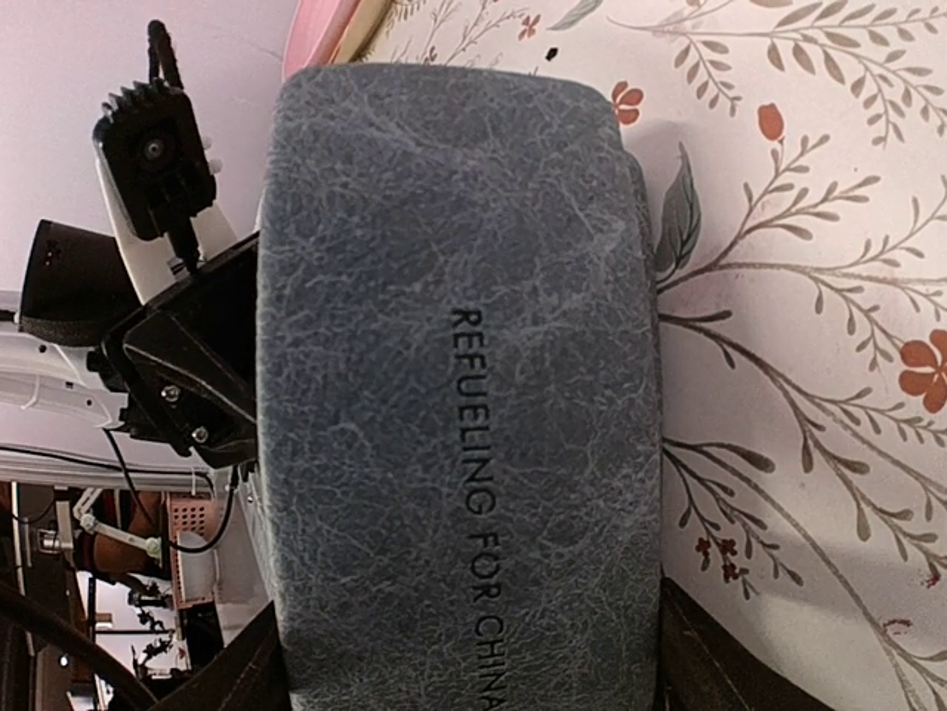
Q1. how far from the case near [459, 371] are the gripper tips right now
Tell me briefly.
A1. Roughly 5.2 centimeters.

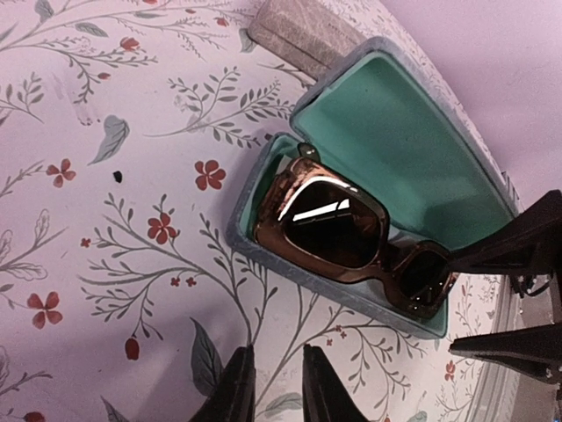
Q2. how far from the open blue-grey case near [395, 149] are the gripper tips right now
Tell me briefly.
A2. Roughly 12.0 centimeters.

